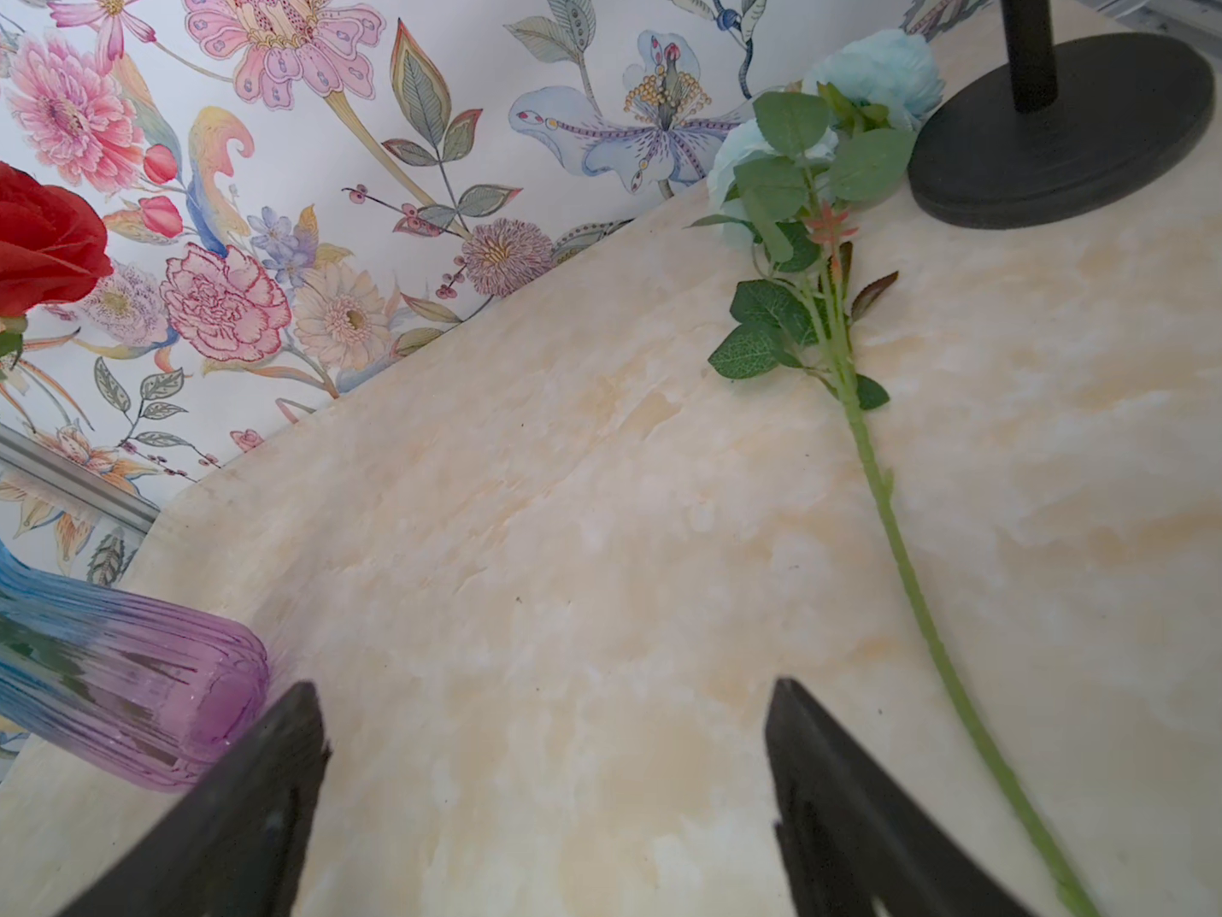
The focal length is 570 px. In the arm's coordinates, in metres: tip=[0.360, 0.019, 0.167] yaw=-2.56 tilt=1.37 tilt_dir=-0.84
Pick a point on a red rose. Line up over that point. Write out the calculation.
Red rose: at (11, 237)
Going straight down, the gripper lands at: (839, 907)
Error right in the image ≈ -0.241 m
Error up in the image ≈ 0.228 m
Image right, in the arm's axes = (cos(yaw), sin(yaw)) = (cos(-2.56), sin(-2.56)) = (-0.836, -0.549)
Image up, in the arm's axes = (-sin(yaw), cos(yaw)) = (0.549, -0.836)
Move = error right * image right + error up * image up = -0.241 * (-0.836, -0.549) + 0.228 * (0.549, -0.836) = (0.327, -0.058) m
New position = tip + move = (0.360, 0.019) + (0.327, -0.058) = (0.687, -0.039) m
Length of the move = sqrt(0.327^2 + (-0.058)^2) = 0.332 m
Lined up to begin with (within 0.02 m)? 0.332 >= 0.02, so no
